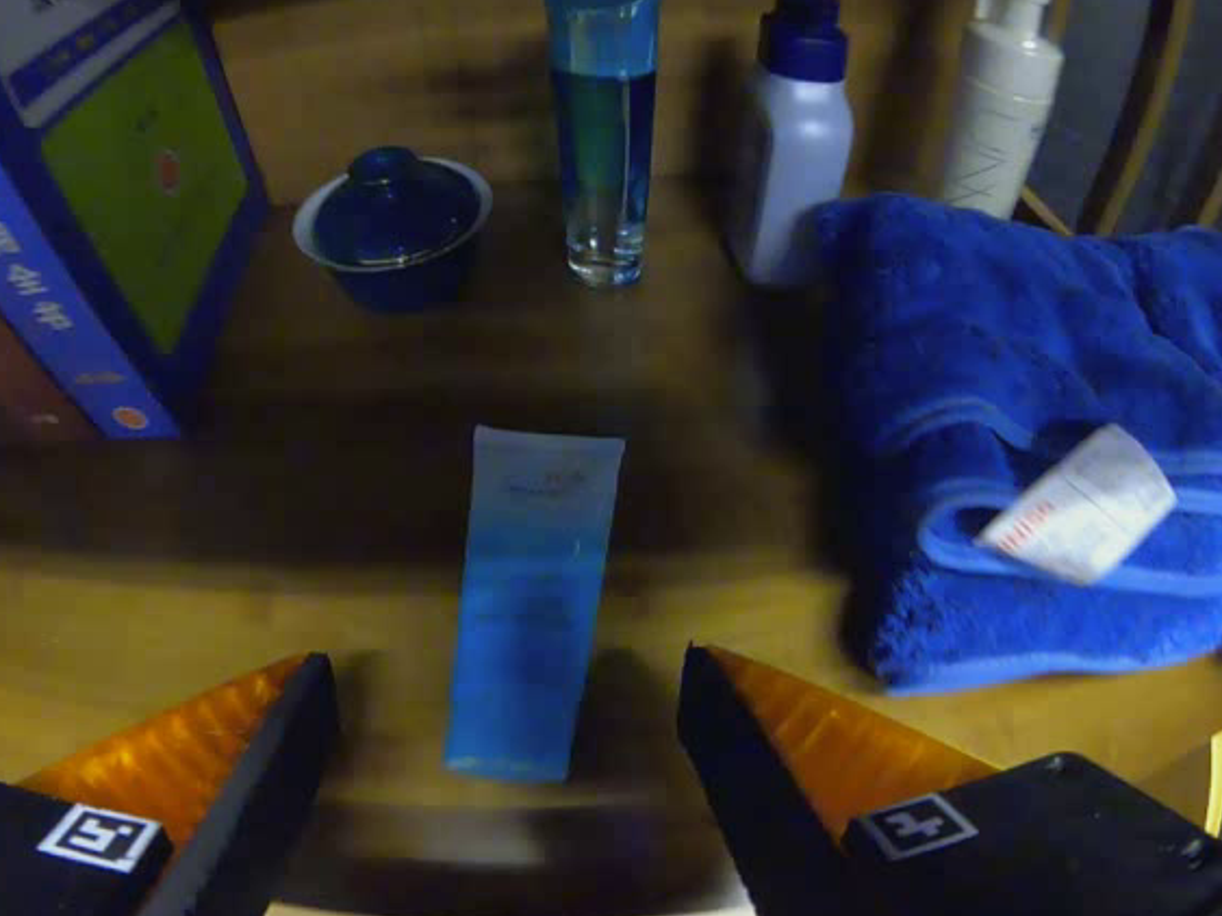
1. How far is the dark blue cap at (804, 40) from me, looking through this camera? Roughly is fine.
About 18 cm
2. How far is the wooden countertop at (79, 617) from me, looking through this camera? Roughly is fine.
About 19 cm
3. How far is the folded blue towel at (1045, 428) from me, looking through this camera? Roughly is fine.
About 13 cm
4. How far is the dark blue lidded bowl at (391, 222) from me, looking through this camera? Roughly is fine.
About 24 cm
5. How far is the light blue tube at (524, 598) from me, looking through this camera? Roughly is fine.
About 19 cm
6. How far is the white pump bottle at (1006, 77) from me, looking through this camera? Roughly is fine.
About 19 cm
